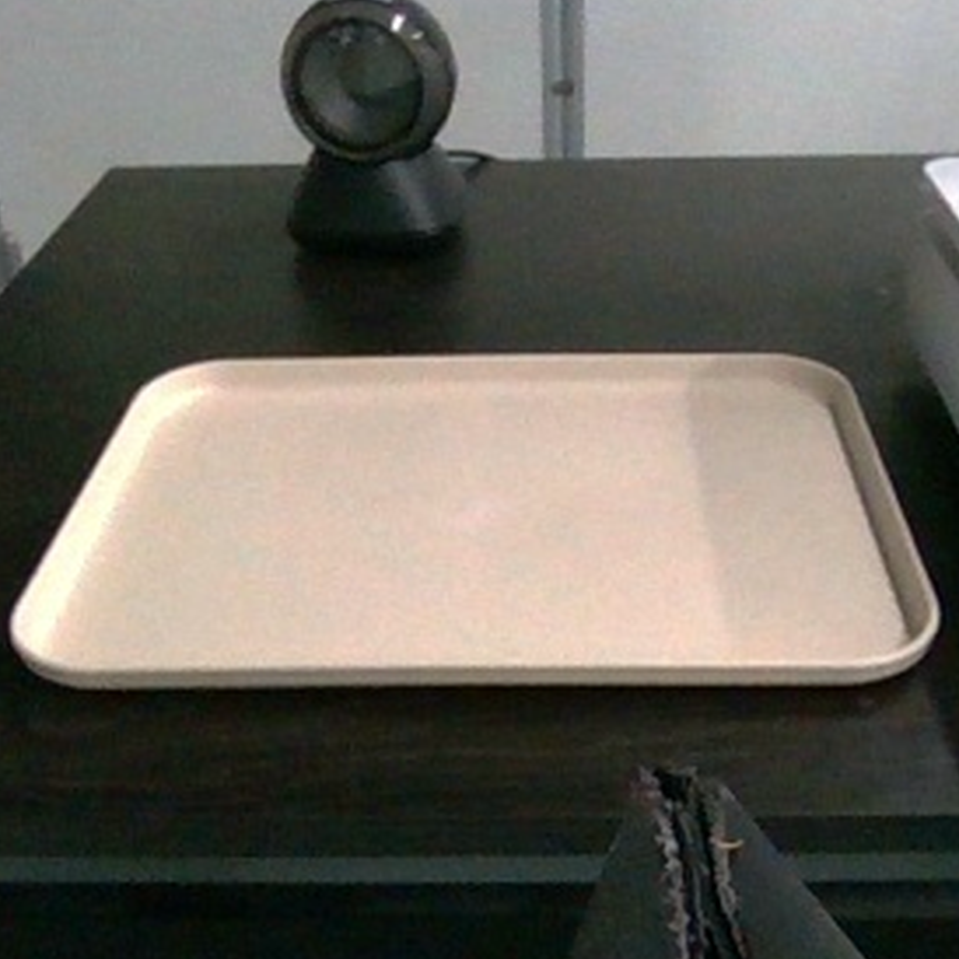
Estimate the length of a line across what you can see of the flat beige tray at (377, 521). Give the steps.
True size ≈ 30.3 cm
Opposite edges: (60, 523), (904, 518)
Apparent size = √((904 - 60)² + (523 - 518)²) = 844 px
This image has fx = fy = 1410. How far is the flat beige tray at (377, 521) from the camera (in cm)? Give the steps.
Distance = focal length · true size / apparent size = 1410 · 30.3 / 844 = 50.6 cm
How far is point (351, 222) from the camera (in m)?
0.75
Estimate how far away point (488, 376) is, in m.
0.62
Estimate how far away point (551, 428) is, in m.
0.59
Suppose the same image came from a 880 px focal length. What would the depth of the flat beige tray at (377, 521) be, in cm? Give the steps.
Distance = focal length · true size / apparent size = 880 · 30.3 / 844 = 31.6 cm
